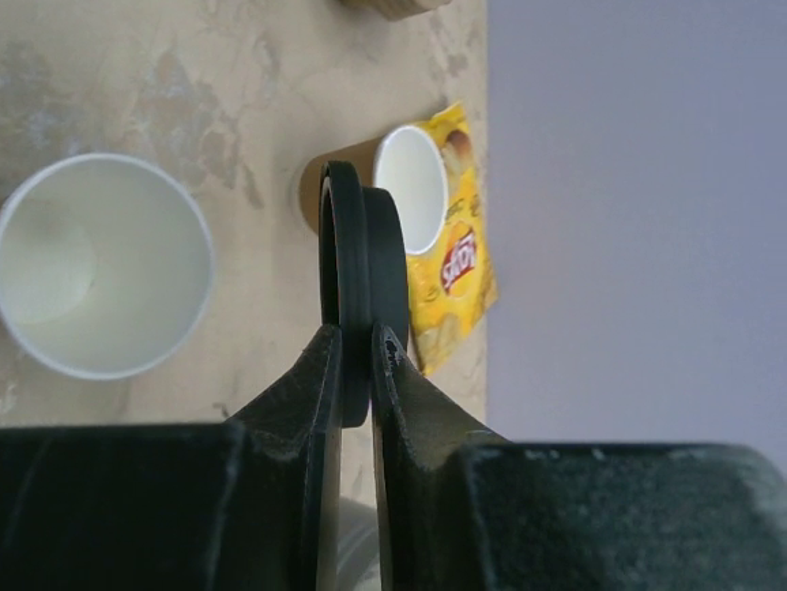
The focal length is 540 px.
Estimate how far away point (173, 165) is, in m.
0.326
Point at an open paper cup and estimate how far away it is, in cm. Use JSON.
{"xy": [100, 266], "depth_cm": 28.3}
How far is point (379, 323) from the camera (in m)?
0.144
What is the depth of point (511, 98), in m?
0.644
